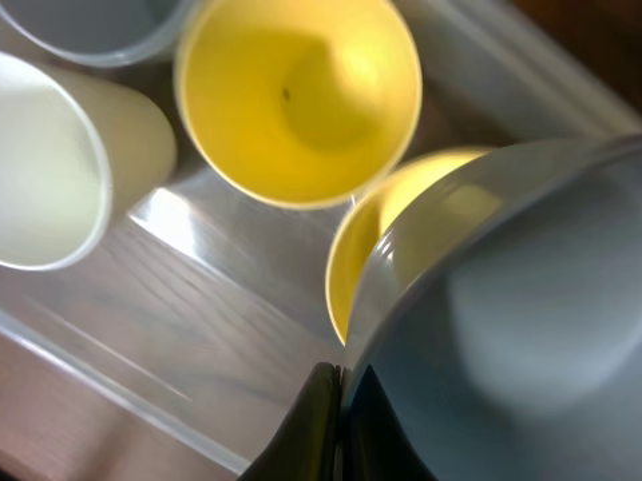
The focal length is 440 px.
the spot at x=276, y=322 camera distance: 26.7 cm
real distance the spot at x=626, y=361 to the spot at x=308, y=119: 16.7 cm
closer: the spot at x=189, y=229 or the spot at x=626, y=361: The spot at x=626, y=361
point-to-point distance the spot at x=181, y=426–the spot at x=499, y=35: 30.7 cm
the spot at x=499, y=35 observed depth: 20.4 cm
